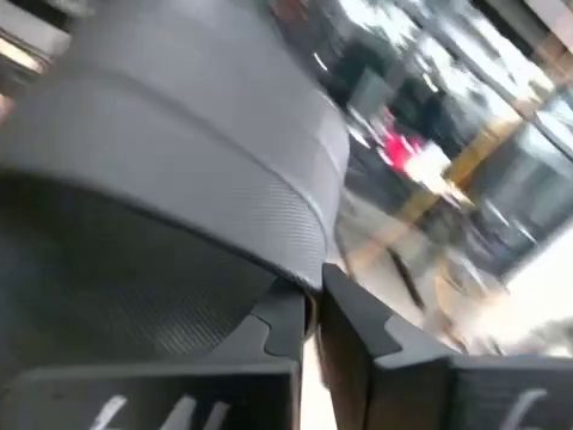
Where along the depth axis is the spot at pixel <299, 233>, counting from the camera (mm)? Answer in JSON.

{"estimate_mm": 98}

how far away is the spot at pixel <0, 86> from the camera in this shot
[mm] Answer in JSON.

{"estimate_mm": 497}

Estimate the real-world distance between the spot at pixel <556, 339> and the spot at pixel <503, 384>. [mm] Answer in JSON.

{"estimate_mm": 4155}

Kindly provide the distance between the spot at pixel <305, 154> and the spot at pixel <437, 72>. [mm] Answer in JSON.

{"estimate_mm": 3746}

